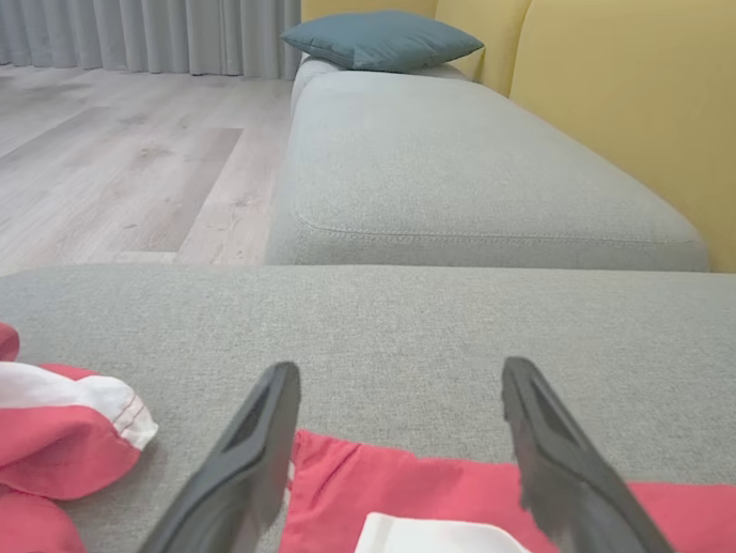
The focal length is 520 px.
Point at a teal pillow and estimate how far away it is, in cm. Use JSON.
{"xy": [385, 42], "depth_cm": 152.1}
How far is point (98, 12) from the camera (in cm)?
308.1
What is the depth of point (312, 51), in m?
1.645
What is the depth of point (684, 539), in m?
0.205
